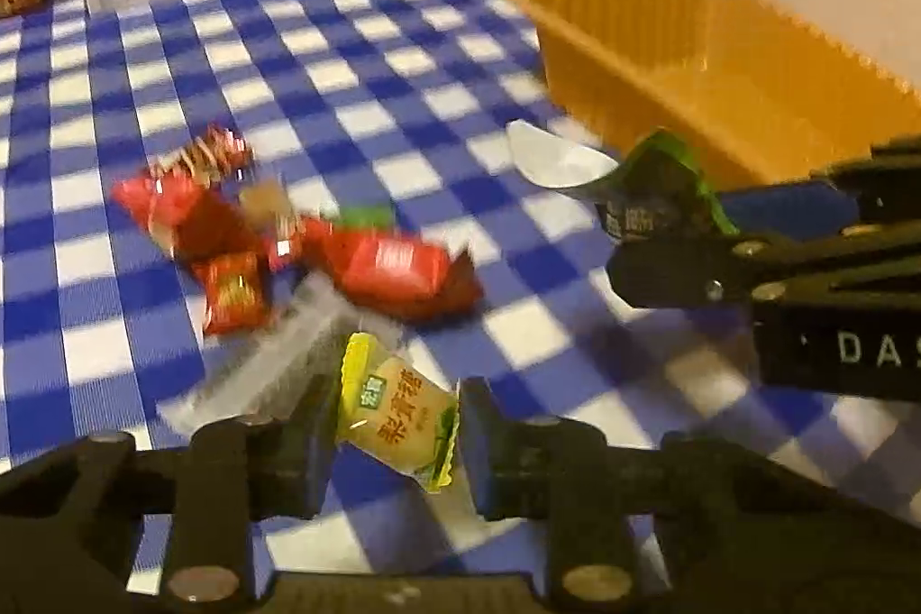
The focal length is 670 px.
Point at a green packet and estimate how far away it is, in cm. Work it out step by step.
Location: (396, 415)
Endpoints: (373, 457), (420, 374)
Size in pixels = √((420 - 373)² + (457 - 374)²) = 95 px
Actual size ≈ 2.2 cm
Distance from the camera = focal length · actual size / size in pixels = 670 · 2.2 / 95 = 15.5 cm
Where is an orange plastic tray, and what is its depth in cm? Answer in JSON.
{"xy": [767, 97], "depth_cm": 42.3}
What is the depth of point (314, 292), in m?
0.26
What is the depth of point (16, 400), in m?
0.23
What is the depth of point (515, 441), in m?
0.10
